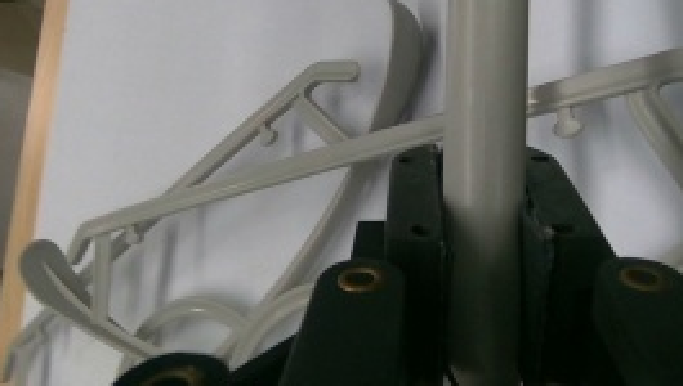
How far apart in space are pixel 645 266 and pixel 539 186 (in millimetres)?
24

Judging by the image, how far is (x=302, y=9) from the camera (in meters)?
0.308

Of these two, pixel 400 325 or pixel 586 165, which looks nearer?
pixel 400 325

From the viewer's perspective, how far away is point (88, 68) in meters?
0.451

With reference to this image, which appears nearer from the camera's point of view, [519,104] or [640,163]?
[519,104]

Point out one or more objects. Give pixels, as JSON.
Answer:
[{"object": "grey plastic hanger", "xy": [609, 83]}]

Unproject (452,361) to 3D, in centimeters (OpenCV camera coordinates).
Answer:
(1.8, 2.6, 8.8)

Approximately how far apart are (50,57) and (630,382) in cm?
58.6

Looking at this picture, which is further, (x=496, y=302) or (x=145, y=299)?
(x=145, y=299)

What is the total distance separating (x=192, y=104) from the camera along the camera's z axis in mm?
359

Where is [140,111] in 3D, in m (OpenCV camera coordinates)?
(-0.134, -0.055, 0.394)

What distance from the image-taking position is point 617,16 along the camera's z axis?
0.640 feet

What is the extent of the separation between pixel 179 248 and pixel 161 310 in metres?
0.038

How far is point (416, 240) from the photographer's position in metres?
0.079

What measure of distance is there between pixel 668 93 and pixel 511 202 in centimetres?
13.2

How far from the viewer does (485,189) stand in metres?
0.087

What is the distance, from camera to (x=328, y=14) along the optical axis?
0.968 ft

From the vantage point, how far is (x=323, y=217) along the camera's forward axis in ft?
0.858
